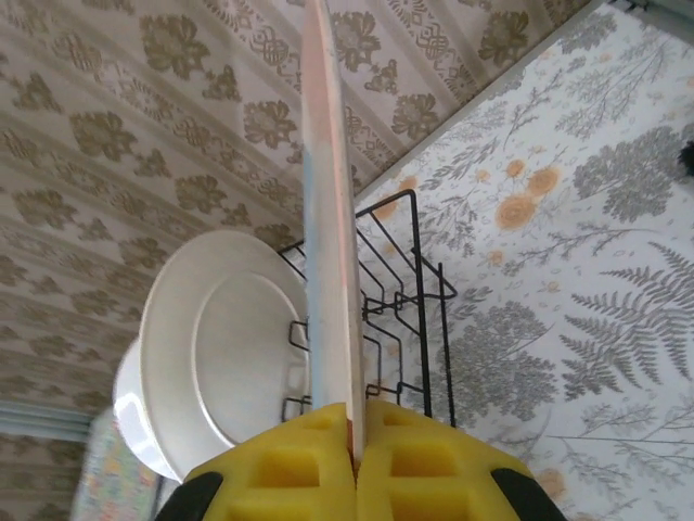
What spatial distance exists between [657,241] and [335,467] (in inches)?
14.91

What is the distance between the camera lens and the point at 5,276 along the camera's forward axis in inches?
23.91

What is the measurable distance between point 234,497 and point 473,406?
36.4cm

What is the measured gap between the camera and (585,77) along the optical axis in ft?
1.48

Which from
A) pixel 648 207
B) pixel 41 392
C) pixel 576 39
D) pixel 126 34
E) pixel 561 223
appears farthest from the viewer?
pixel 41 392

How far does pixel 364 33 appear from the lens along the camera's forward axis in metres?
0.48

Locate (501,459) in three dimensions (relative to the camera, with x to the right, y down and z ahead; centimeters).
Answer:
(2.4, 3.1, 6.6)

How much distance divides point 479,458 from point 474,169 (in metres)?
0.47

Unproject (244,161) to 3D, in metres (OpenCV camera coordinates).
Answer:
(-0.141, -0.132, 0.565)

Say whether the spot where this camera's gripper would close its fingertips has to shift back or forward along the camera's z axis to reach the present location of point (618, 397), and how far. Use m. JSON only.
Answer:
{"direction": "forward", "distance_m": 0.222}

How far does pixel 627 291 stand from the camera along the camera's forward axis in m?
0.34

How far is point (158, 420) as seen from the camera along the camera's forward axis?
11.55 inches

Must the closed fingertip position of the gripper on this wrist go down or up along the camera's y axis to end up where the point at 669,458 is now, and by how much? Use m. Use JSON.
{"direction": "down", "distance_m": 0.098}

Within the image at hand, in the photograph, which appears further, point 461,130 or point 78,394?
point 78,394

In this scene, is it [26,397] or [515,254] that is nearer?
[515,254]

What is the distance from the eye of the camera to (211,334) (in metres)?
0.35

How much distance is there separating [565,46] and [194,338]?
507 millimetres

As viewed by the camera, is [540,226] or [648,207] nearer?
[648,207]

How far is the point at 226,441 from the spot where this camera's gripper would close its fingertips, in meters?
0.29

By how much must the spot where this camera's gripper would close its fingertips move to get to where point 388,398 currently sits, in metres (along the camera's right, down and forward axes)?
(0.039, 0.109, 0.350)

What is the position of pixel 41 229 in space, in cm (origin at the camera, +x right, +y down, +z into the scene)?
(-41.8, -4.1, 56.7)

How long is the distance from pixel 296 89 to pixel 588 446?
18.43 inches

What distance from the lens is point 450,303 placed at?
17.43 inches

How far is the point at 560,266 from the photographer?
0.39 meters

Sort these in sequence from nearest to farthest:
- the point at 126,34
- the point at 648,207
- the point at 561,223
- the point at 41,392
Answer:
the point at 648,207, the point at 561,223, the point at 126,34, the point at 41,392

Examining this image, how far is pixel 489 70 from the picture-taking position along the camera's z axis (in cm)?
55.2

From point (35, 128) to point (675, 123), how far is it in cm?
65.4
